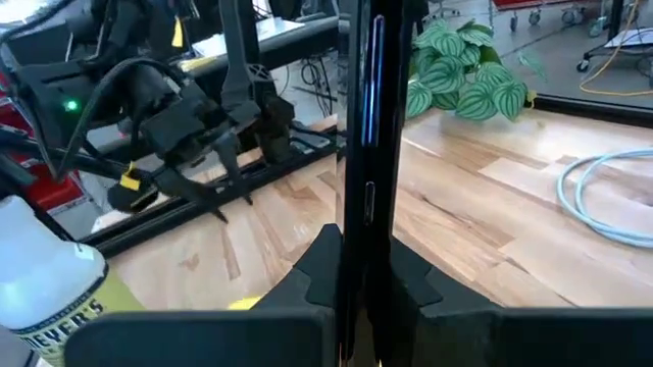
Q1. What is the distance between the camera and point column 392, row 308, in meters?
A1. 0.072 meters.

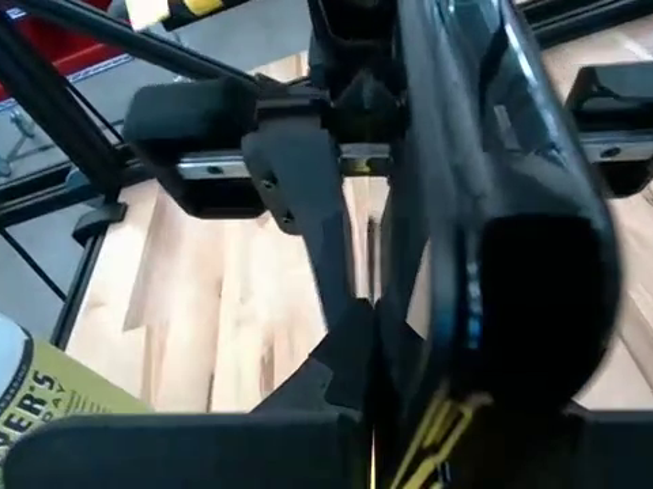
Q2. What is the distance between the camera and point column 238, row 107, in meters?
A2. 0.153 meters.

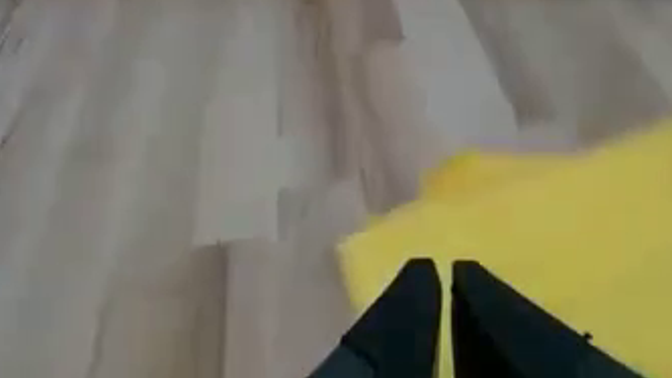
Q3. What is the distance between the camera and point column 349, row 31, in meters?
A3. 0.472 meters.

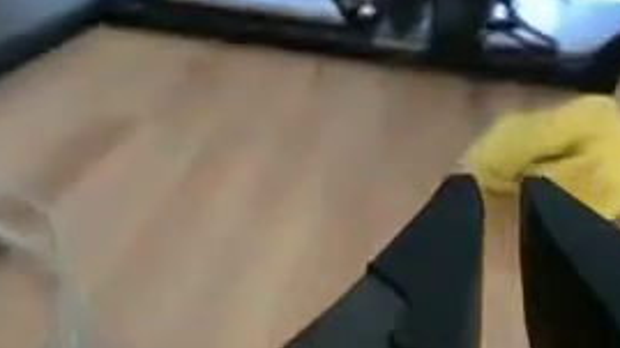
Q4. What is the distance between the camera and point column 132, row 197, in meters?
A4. 0.490 meters.

